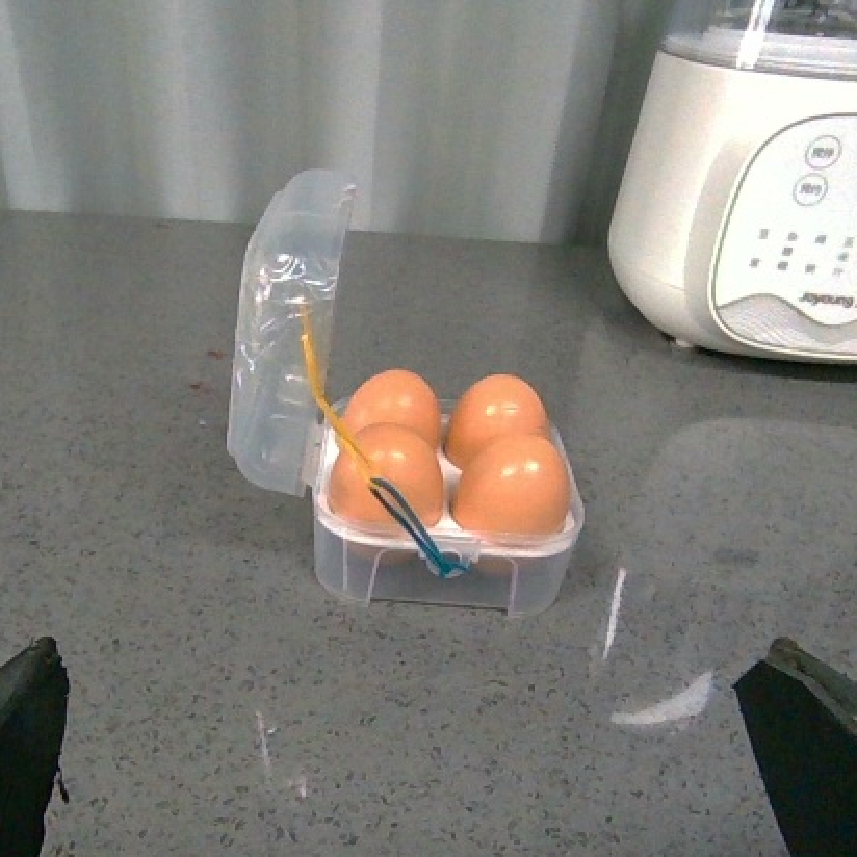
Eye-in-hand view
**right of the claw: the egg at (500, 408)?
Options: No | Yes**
Yes

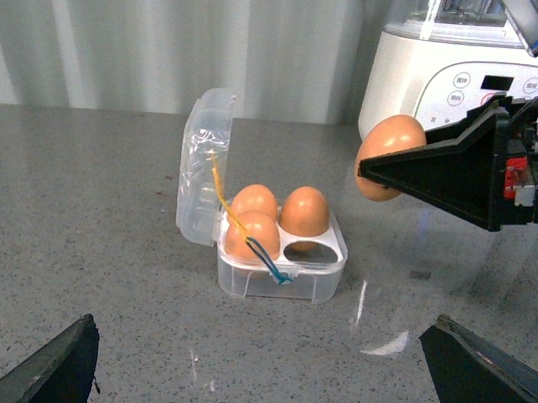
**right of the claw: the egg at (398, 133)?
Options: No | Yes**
Yes

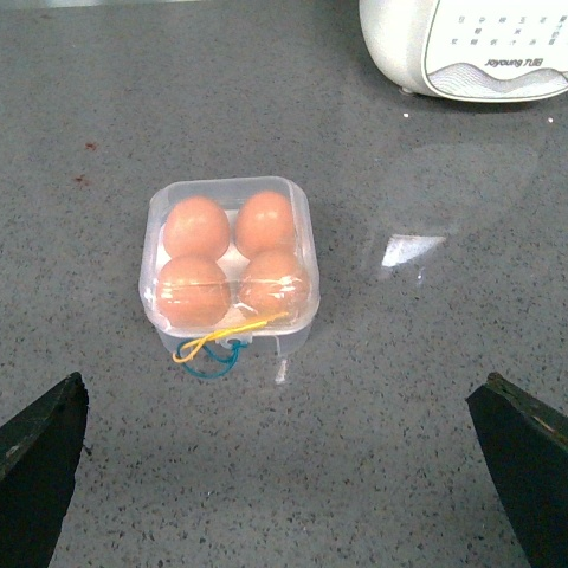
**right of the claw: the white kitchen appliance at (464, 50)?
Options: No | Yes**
Yes

